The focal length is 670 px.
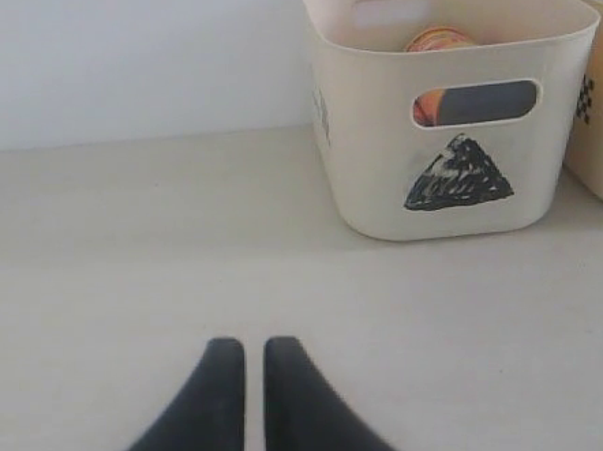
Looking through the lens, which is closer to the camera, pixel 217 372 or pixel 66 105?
pixel 217 372

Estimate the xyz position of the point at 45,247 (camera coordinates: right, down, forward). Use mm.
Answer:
(-203, 17, 522)

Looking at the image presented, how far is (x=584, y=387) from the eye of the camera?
372mm

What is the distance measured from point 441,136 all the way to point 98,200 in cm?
30.6

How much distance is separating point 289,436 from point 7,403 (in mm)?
348

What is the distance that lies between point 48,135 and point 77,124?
3.3 centimetres

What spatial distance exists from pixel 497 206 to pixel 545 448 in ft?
0.620

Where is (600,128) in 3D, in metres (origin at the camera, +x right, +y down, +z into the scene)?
(0.213, -0.069, 0.501)

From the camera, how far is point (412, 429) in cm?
35.1

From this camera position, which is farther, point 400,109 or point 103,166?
point 103,166

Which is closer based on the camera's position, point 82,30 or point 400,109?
point 400,109

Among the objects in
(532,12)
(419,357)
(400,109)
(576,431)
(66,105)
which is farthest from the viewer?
(66,105)

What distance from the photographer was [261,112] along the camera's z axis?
69.1cm

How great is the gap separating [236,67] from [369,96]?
0.876ft

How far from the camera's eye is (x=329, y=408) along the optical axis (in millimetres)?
90

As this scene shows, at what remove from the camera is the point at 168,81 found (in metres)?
0.660

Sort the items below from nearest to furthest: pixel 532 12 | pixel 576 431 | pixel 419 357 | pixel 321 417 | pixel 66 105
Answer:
pixel 321 417 → pixel 576 431 → pixel 419 357 → pixel 532 12 → pixel 66 105

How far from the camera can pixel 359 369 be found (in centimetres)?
38.9

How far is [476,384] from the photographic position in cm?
37.6

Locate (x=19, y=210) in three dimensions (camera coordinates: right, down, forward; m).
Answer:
(-0.247, -0.013, 0.577)

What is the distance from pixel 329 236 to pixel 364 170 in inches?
2.76

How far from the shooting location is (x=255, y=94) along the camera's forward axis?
2.228 ft

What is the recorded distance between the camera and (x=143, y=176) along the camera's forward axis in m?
0.621
